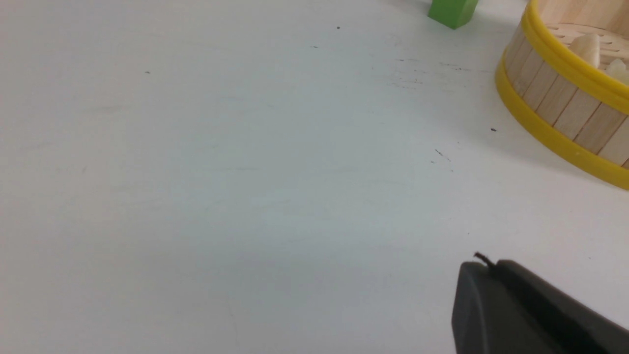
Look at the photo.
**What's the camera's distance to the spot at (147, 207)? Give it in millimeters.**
250 millimeters.

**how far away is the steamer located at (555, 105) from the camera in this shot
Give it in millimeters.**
334 millimeters.

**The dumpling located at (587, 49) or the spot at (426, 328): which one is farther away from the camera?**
The dumpling located at (587, 49).

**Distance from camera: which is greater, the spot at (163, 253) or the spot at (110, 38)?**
The spot at (110, 38).

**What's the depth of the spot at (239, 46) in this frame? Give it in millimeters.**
385 millimeters.

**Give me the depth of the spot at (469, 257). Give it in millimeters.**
260 millimeters.

